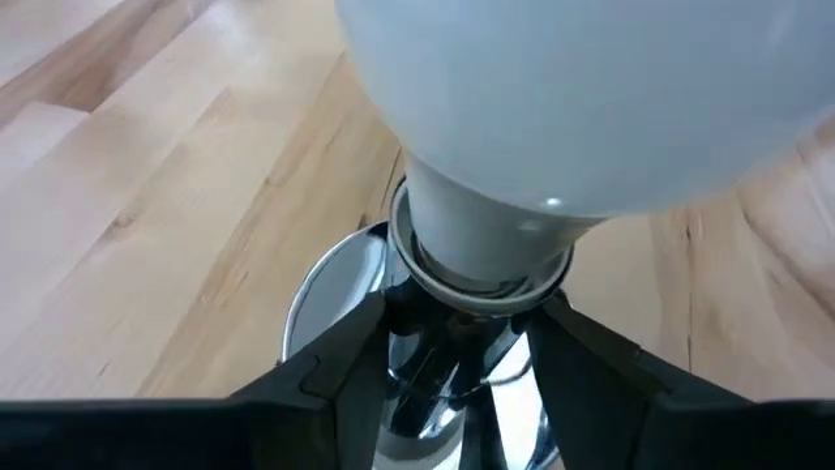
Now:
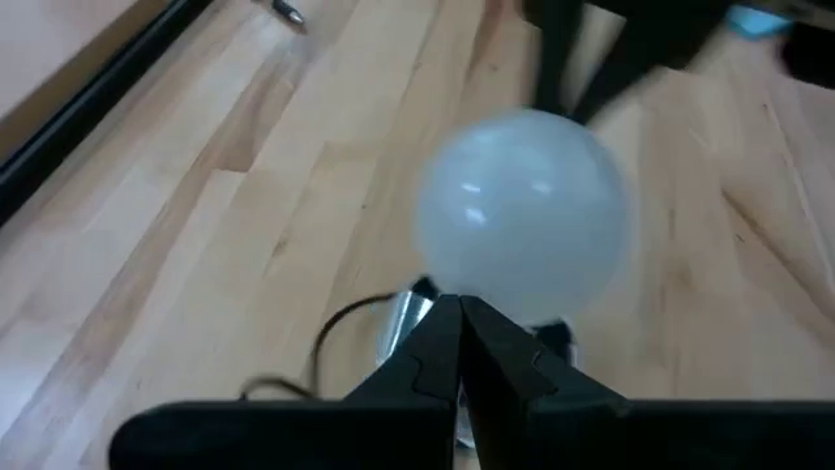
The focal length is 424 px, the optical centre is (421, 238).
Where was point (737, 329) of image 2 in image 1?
hidden
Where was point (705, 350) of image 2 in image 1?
hidden
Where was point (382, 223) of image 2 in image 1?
[293, 208]
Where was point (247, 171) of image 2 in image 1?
[91, 111]
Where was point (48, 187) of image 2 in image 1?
out of view
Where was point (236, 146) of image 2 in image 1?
[84, 75]
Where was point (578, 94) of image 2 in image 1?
moved
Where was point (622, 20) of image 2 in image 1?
moved
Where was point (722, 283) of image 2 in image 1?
[756, 333]
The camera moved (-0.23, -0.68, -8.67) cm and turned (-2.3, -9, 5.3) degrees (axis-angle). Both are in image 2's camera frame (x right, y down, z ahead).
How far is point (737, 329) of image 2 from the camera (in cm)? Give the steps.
Match in image 1: hidden, so can't triangulate
Estimated depth ≈ 22.3 cm
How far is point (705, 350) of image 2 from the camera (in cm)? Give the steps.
Match in image 1: hidden, so can't triangulate
Estimated depth ≈ 21.8 cm
